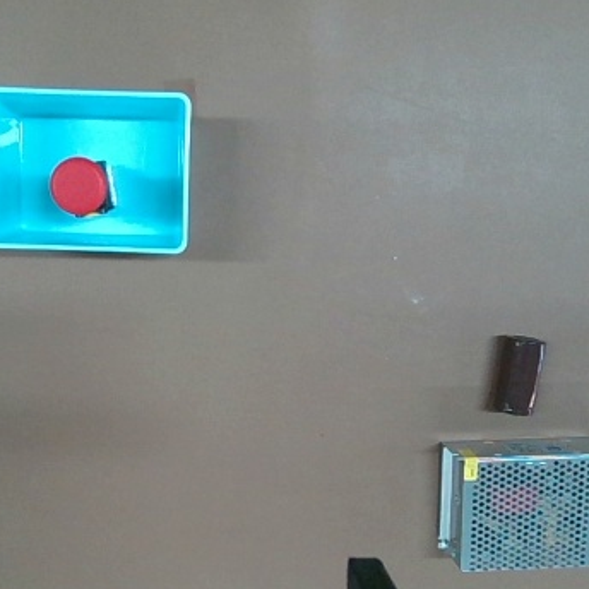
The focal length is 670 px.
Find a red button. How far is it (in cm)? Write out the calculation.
Position in the image: (79, 180)
Opposite edges: (50, 186), (108, 186)
Apparent size = 108 - 50 = 58 px
Real size ≈ 3.9 cm
Distance = focal length * real size / apparent size = 670 * 3.9 / 58 = 45.1 cm
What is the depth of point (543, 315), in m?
0.539
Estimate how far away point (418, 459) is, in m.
0.560
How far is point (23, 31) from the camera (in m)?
0.503
